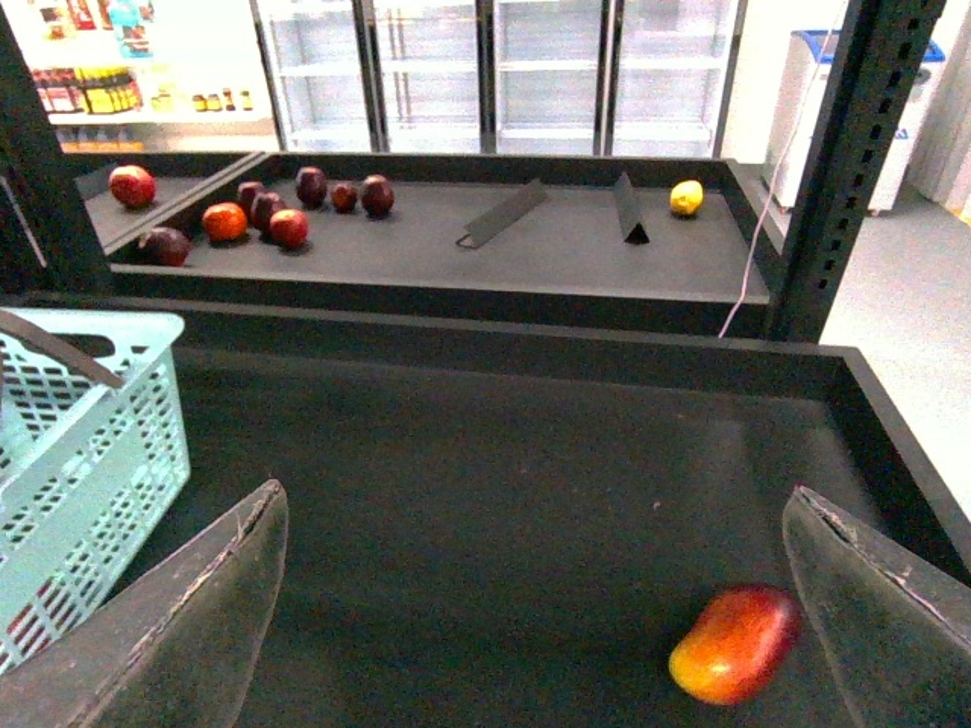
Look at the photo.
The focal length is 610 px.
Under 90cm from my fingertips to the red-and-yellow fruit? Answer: Yes.
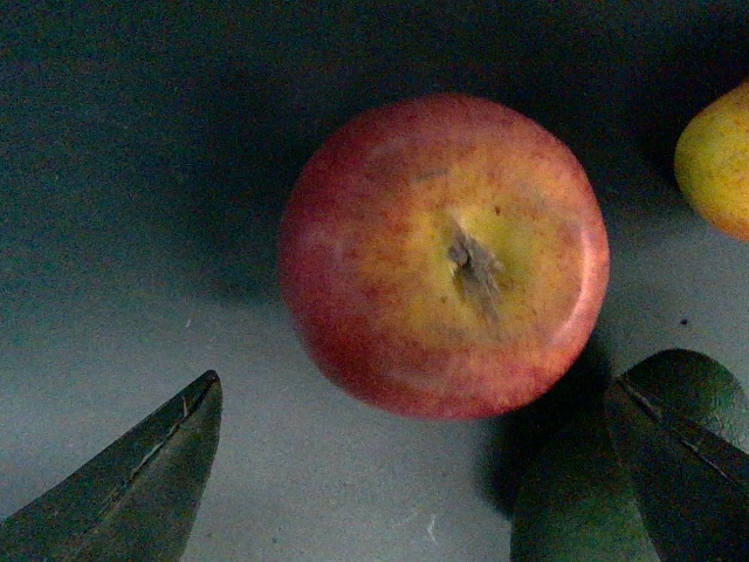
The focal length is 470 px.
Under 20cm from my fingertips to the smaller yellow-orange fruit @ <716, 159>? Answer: Yes.
